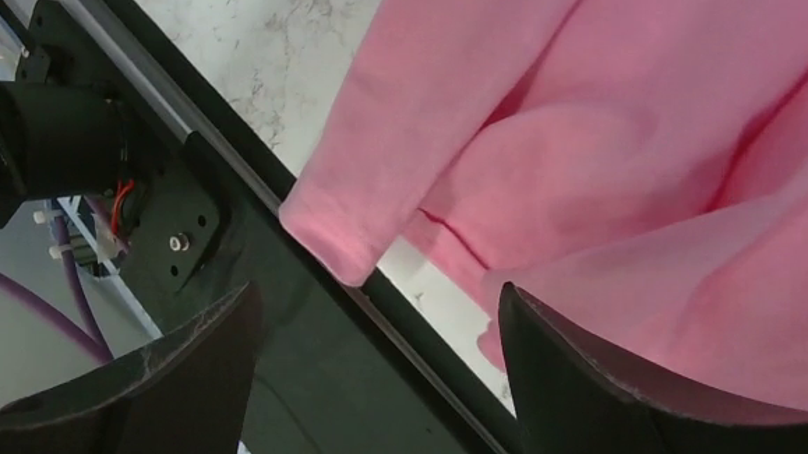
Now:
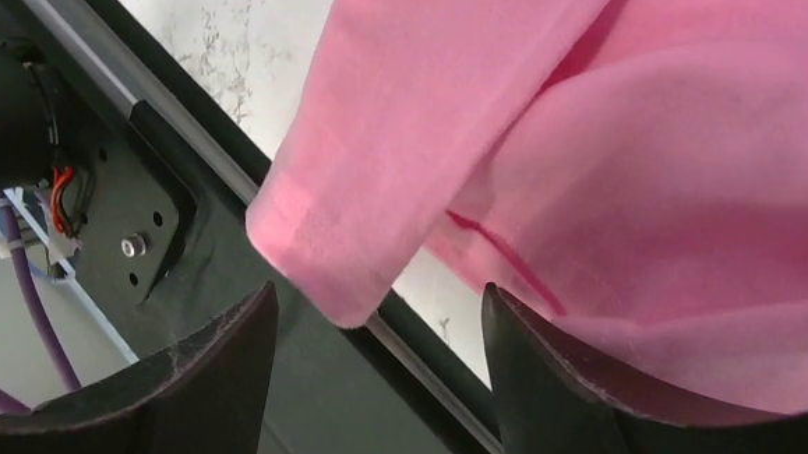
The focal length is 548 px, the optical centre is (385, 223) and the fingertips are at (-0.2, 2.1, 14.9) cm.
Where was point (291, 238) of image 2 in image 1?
[315, 223]
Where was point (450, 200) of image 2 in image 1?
[421, 199]
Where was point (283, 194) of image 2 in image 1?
[309, 193]
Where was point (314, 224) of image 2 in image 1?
[331, 213]
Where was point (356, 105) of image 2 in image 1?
[363, 134]
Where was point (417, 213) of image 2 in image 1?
[400, 207]
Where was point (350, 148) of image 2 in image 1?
[357, 163]
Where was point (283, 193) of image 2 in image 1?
[309, 193]
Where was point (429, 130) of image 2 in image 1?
[411, 152]
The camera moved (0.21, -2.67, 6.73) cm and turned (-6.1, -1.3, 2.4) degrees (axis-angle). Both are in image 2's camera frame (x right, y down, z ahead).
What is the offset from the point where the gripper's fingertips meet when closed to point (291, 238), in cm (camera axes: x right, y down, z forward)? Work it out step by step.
Match in image 1: (315, 223)
Lens distortion: small
Corrected for the turn = (315, 223) rotated by (6.1, 1.3, -2.4) degrees = (326, 167)
Shift in y = 167 - 238 = -71 px
Pixels from centre = 167 - 223 = -56 px
Depth = (focal length * move down - pixels from centre * move ahead) / shift = (548 * (-2.67) - (-56) * 6.73) / (-71) = (-1463.16 - (-376.88)) / (-71) = -1086.28 / (-71) = 15.3 cm
Right of the camera = (x - centre x) * depth / focal length = (291 - 385) * 15.3 / 548 = -2.6 cm
Down from the camera = (y - centre y) * depth / focal length = (238 - 223) * 15.3 / 548 = 0.4 cm
From the fingertips = (right, down, depth) - fingertips = (-2.6, 0.4, 15.3) - (-0.2, 2.1, 14.9) = (-2.4, -1.7, 0.4) cm
Between the fingers? maybe
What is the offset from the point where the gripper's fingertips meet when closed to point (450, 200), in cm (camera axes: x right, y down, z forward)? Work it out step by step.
Match in image 1: (421, 199)
Lens distortion: small
Corrected for the turn = (421, 199) rotated by (6.1, 1.3, -2.4) degrees = (432, 138)
Shift in y = 138 - 200 = -62 px
Pixels from centre = 138 - 223 = -85 px
Depth = (focal length * move down - pixels from centre * move ahead) / shift = (548 * (-2.67) - (-85) * 6.73) / (-62) = (-1463.16 - (-572.05)) / (-62) = -891.11 / (-62) = 14.4 cm
Right of the camera = (x - centre x) * depth / focal length = (450 - 385) * 14.4 / 548 = 1.7 cm
Down from the camera = (y - centre y) * depth / focal length = (200 - 223) * 14.4 / 548 = -0.6 cm
From the fingertips = (right, down, depth) - fingertips = (1.7, -0.6, 14.4) - (-0.2, 2.1, 14.9) = (1.9, -2.7, -0.5) cm
Between the fingers? no
